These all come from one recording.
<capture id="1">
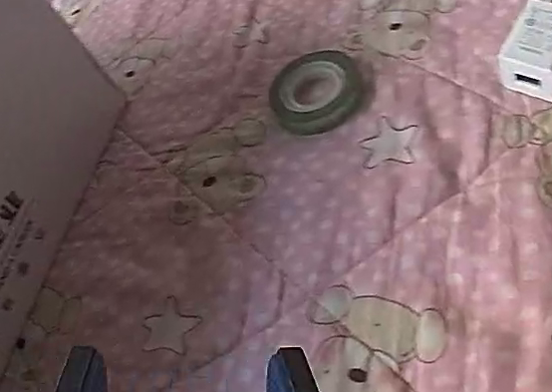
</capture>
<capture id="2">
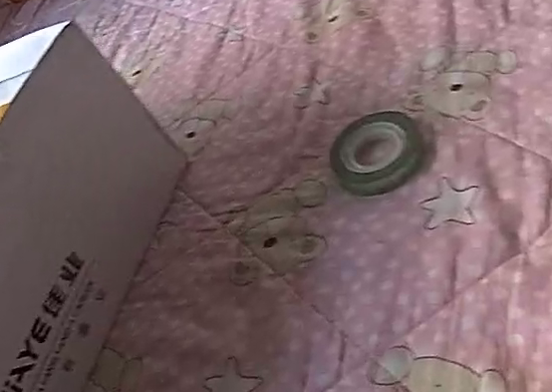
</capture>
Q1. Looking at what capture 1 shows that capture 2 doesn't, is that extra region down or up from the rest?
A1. down

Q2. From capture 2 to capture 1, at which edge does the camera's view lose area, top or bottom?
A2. top

